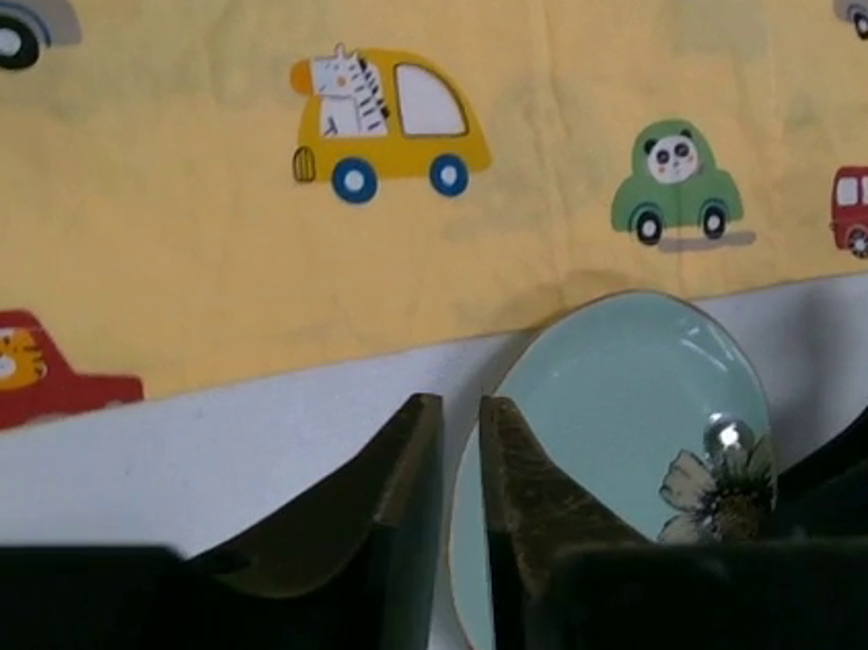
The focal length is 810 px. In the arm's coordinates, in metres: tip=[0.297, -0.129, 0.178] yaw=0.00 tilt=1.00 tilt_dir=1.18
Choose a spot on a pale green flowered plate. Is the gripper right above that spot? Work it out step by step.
Pale green flowered plate: at (632, 391)
Where the gripper would land: (236, 368)
Offset right in the image ≈ 0.190 m
Offset up in the image ≈ -0.017 m
Image right, in the arm's axes = (cos(yaw), sin(yaw)) = (cos(0.00), sin(0.00)) = (1.000, 0.000)
Image up, in the arm's axes = (-sin(yaw), cos(yaw)) = (0.000, 1.000)
Move = offset right × image right + offset up × image up = 0.190 × (1.000, 0.000) + (-0.017) × (0.000, 1.000) = (0.190, -0.017) m
New position = tip + move = (0.297, -0.129) + (0.190, -0.017) = (0.487, -0.146) m
Length of the move = √(0.190² + (-0.017)²) = 0.191 m
Lined up (within 0.02 m)? 0.191 ≥ 0.02, so no
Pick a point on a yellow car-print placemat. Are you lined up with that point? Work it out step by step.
Yellow car-print placemat: at (206, 99)
Where the gripper would land: (236, 368)
Offset right in the image ≈ -0.011 m
Offset up in the image ≈ 0.095 m
Image right, in the arm's axes = (cos(yaw), sin(yaw)) = (cos(0.00), sin(0.00)) = (1.000, 0.000)
Image up, in the arm's axes = (-sin(yaw), cos(yaw)) = (0.000, 1.000)
Move = offset right × image right + offset up × image up = -0.011 × (1.000, 0.000) + 0.095 × (0.000, 1.000) = (-0.011, 0.095) m
New position = tip + move = (0.297, -0.129) + (-0.011, 0.095) = (0.286, -0.034) m
Length of the move = √((-0.011)² + 0.095²) = 0.096 m
Lined up (within 0.02 m)? 0.096 ≥ 0.02, so no
